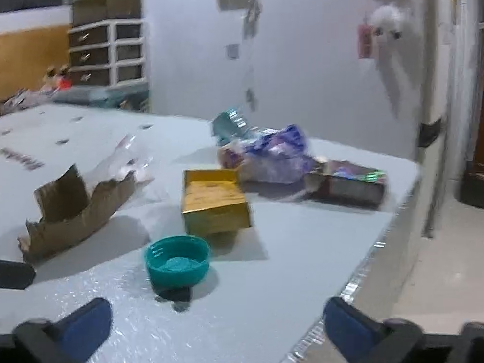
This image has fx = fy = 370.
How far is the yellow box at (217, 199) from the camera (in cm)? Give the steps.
Actual size ≈ 5.4 cm
Opposite edges: (182, 205), (244, 195)
Apparent size = √((244 − 182)² + (205 − 195)²) = 63 px
Distance from the camera = focal length × actual size / apparent size = 370 × 5.4 / 63 = 31.7 cm
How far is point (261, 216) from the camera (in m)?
0.36
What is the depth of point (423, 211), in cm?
132.6
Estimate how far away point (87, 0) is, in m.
1.36
